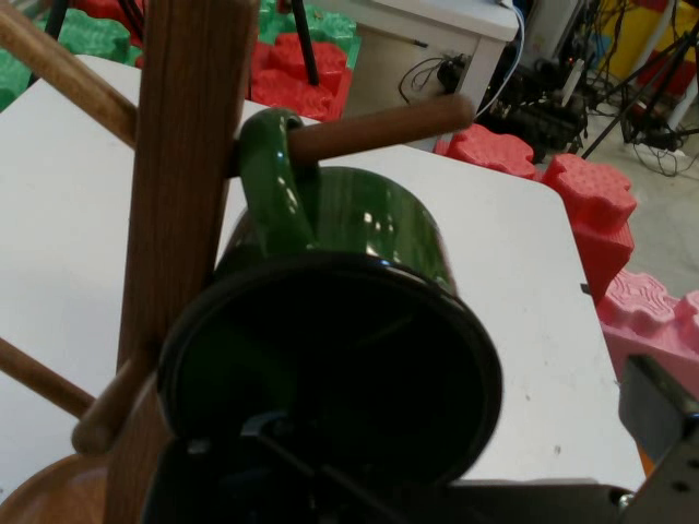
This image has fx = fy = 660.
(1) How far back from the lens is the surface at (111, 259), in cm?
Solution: Its depth is about 52.7 cm.
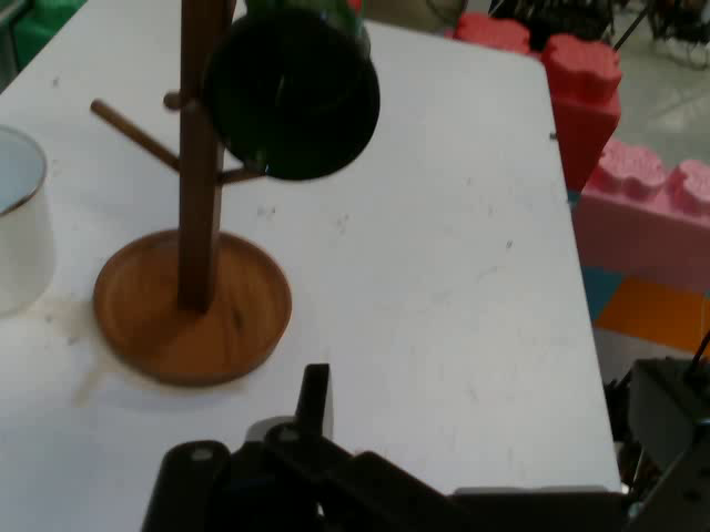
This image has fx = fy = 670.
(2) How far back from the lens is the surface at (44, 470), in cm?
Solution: Its depth is about 41.7 cm.
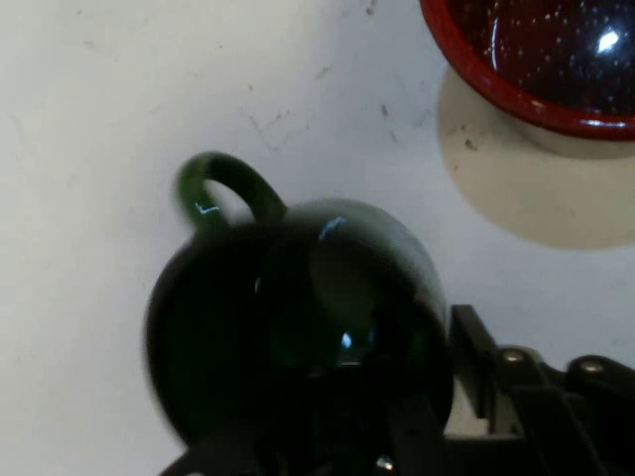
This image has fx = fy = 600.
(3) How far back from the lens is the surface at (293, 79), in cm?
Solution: Its depth is about 25.9 cm.
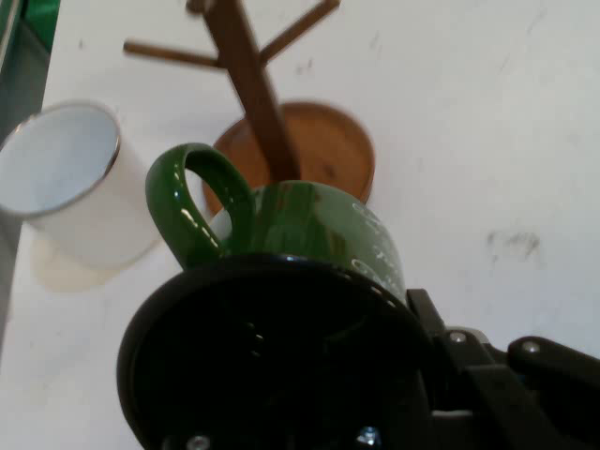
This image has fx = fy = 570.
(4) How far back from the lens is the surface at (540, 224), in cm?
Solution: Its depth is about 41.7 cm.
